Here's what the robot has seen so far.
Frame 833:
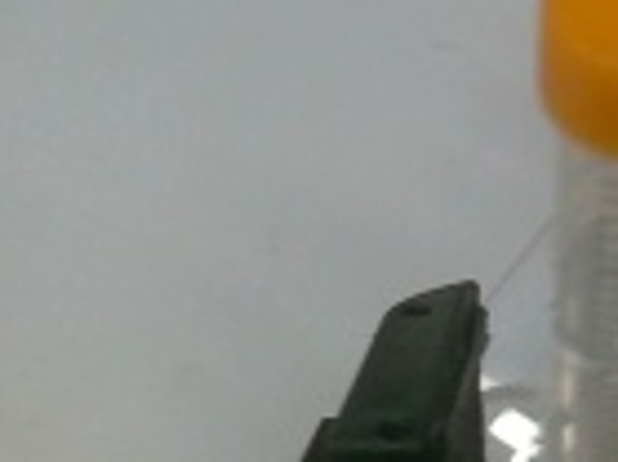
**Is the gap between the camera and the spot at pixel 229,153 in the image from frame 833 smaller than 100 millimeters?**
No.

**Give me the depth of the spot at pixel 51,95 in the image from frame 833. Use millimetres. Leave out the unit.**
273

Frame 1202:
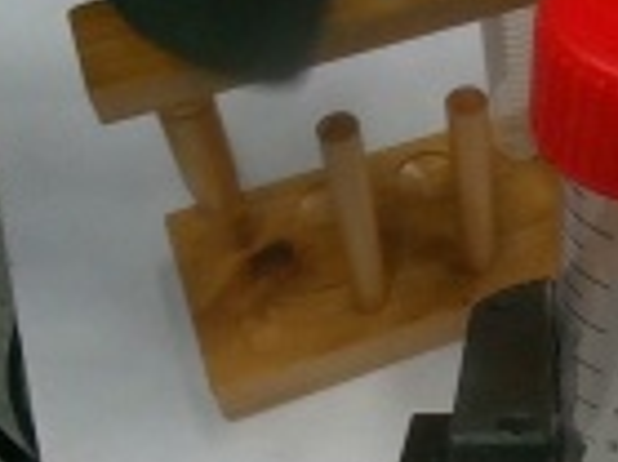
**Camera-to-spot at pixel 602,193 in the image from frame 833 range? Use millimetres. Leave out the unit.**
95

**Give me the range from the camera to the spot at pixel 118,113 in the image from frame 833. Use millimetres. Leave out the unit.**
265

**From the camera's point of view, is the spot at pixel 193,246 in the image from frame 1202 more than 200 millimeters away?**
Yes.

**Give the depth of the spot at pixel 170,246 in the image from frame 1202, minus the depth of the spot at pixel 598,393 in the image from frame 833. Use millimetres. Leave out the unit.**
190

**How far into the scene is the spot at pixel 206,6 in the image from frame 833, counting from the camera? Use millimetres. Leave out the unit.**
287

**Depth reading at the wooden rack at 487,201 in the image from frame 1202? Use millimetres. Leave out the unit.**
237

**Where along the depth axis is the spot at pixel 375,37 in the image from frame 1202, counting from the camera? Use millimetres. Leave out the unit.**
228

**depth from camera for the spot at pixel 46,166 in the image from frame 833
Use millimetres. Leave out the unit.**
257

